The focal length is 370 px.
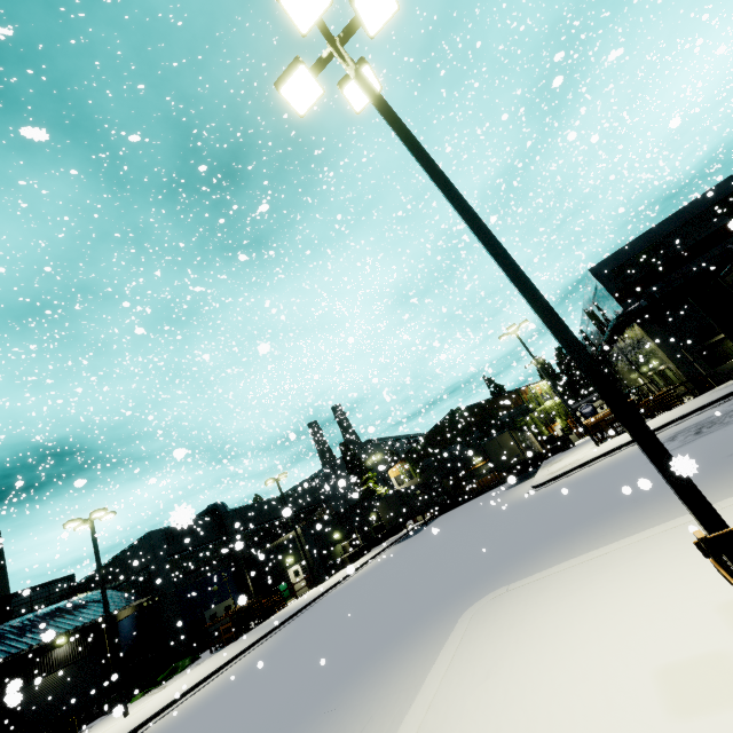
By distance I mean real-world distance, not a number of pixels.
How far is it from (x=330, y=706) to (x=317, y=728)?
73cm

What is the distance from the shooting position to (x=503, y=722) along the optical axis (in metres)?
4.19

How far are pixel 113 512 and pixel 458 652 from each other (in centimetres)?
2305

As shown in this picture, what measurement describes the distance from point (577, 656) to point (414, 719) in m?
2.39

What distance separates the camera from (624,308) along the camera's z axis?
85.2ft

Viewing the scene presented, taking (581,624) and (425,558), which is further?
(425,558)

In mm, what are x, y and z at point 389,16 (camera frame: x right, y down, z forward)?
(409, -6090, 6379)

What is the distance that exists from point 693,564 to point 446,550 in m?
14.4

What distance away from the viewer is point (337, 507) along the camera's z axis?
72.8 meters

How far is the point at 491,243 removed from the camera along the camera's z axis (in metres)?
4.66

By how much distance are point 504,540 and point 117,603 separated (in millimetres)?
30901

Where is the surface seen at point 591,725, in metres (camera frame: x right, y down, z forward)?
(2.16, 3.45, 3.52)

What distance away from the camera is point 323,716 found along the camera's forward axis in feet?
24.3

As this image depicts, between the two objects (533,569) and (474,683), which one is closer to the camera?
(474,683)

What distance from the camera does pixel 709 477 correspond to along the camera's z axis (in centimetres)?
923

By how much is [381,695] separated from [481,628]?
231cm

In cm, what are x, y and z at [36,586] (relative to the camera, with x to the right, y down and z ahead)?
(-2810, 1875, 3117)

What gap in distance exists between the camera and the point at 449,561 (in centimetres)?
1528

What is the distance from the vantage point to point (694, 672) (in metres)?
3.49

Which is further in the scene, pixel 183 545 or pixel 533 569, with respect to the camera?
pixel 183 545

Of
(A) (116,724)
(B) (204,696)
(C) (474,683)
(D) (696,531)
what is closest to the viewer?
(D) (696,531)

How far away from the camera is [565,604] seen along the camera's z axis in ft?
20.0

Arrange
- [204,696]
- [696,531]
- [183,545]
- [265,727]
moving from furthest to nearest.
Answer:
[183,545]
[204,696]
[265,727]
[696,531]
